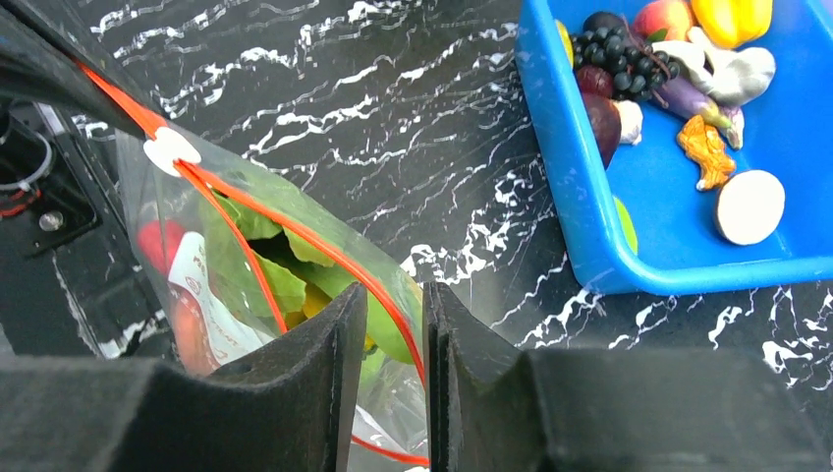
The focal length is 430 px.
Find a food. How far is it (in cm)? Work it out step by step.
Pixel: (750, 197)
Edge pixels: (749, 170), (749, 244)
Apparent span = 244 - 170 = 74 px
Real span ≈ 7.5 cm
Depth = focal length * real span / apparent span = 430 * 7.5 / 74 = 43.6 cm
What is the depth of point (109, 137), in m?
0.448
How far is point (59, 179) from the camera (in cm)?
41.8
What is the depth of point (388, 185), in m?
0.451
